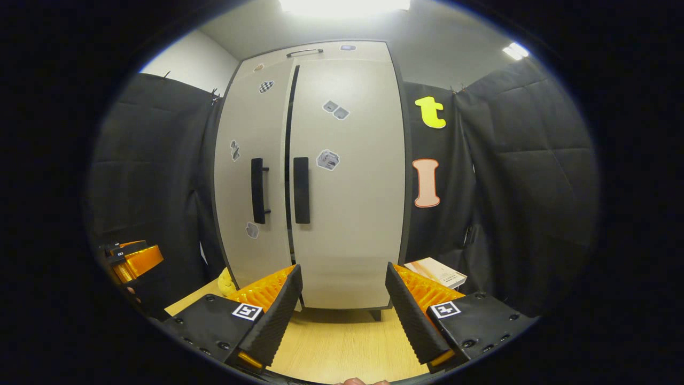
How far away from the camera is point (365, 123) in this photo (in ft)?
1.078

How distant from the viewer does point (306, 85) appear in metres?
0.328

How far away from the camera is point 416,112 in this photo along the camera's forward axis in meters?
0.879

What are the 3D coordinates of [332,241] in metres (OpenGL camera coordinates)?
(-0.025, -0.116, -0.371)

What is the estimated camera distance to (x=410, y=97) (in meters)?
0.880

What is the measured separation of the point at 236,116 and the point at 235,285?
23.59 inches

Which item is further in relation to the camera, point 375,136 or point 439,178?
point 439,178

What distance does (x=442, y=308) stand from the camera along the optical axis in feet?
0.198

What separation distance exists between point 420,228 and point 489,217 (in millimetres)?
445

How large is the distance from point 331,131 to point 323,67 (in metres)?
0.225

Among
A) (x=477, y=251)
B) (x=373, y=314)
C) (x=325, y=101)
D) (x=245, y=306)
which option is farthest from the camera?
(x=477, y=251)

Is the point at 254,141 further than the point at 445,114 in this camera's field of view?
No

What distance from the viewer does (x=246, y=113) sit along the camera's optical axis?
34.9 cm

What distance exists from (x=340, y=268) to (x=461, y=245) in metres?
0.931

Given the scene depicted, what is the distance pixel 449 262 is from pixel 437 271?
39.8 centimetres

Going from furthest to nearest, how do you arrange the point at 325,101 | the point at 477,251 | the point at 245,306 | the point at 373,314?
1. the point at 477,251
2. the point at 373,314
3. the point at 325,101
4. the point at 245,306

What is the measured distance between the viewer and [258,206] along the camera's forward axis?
13.98 inches

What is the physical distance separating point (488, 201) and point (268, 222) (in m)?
1.061

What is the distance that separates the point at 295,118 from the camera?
33.9cm

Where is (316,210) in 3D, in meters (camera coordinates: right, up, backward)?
(-0.058, -0.035, -0.362)

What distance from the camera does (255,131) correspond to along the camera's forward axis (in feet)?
1.159

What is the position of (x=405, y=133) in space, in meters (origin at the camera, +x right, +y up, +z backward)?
(0.138, 0.159, -0.338)

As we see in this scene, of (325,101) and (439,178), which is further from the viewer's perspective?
(439,178)
